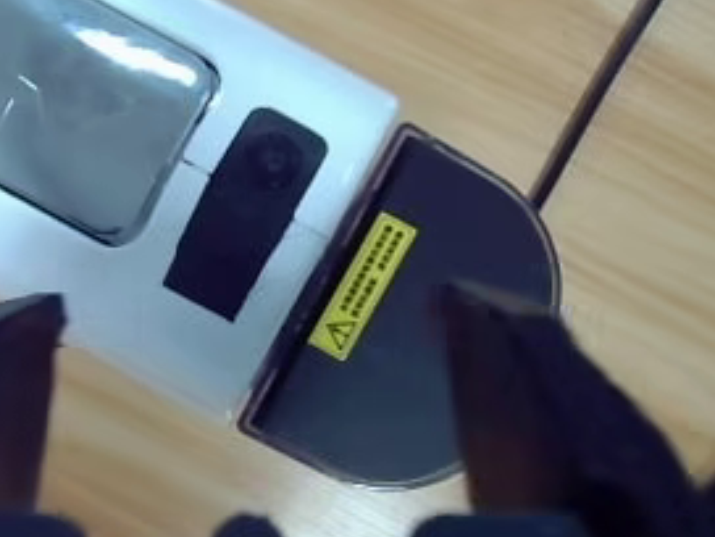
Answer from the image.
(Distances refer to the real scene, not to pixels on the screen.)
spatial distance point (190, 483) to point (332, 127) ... 9.9 inches
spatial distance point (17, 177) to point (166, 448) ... 9.2 inches
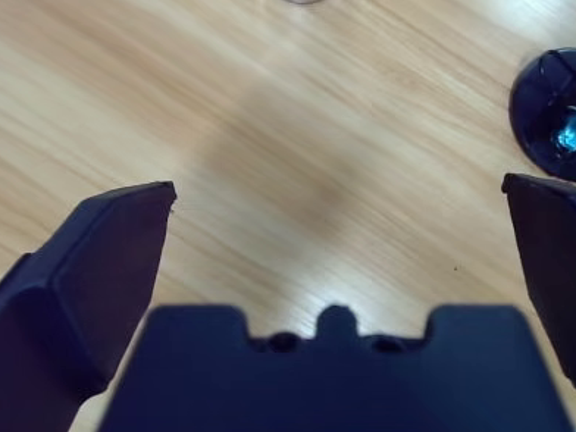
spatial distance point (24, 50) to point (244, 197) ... 7.4 inches
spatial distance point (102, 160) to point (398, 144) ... 8.4 inches
